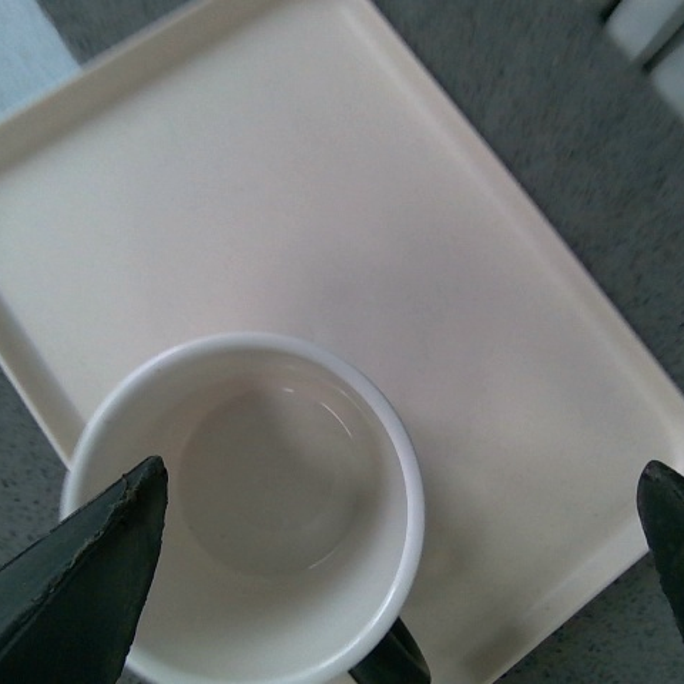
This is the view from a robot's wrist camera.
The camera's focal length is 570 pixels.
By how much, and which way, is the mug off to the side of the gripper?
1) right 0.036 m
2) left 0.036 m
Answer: 2
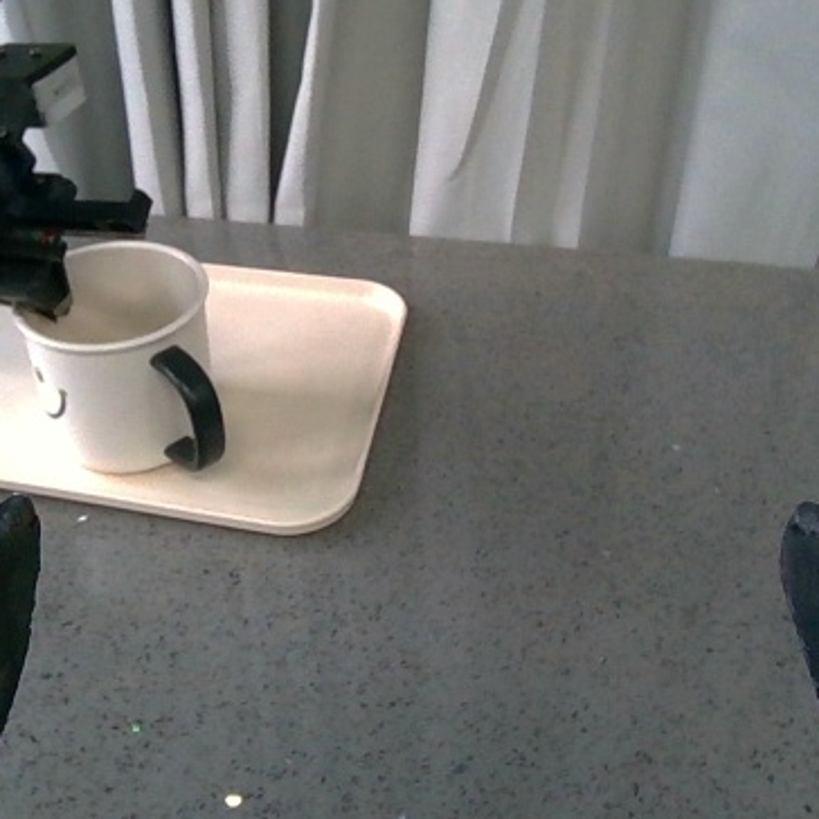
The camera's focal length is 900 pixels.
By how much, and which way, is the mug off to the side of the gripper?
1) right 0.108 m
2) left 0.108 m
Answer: 2
